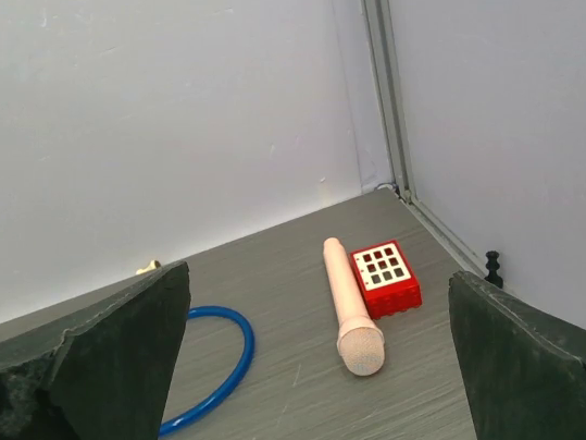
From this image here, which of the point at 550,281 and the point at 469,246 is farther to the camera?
the point at 469,246

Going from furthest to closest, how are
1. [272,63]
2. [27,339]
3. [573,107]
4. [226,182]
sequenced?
[226,182], [272,63], [573,107], [27,339]

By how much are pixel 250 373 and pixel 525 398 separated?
18.73 inches

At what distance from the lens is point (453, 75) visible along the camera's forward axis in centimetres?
54.8

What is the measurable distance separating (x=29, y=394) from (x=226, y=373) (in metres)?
0.496

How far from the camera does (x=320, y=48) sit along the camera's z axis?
2.300ft

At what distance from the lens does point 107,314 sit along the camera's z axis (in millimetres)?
103

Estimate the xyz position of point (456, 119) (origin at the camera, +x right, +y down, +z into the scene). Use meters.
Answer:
(0.204, -0.126, 0.576)

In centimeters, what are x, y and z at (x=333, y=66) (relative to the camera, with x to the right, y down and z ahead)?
(6.2, -23.3, 71.6)

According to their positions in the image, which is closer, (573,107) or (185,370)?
(573,107)

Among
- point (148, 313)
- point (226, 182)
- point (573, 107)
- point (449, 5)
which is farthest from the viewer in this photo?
point (226, 182)

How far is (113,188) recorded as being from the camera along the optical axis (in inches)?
28.69

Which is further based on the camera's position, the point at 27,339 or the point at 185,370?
the point at 185,370

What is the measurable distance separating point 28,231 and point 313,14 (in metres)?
0.532

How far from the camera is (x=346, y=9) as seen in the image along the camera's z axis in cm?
68.3

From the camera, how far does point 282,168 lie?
77.2 cm

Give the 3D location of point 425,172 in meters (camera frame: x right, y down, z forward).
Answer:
(0.207, -0.074, 0.721)

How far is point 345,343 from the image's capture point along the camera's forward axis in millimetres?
479

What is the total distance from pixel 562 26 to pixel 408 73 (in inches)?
12.63

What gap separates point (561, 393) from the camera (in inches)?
2.96

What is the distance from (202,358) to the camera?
573 millimetres

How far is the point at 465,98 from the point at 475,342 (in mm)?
480

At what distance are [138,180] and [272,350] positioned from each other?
0.347 m
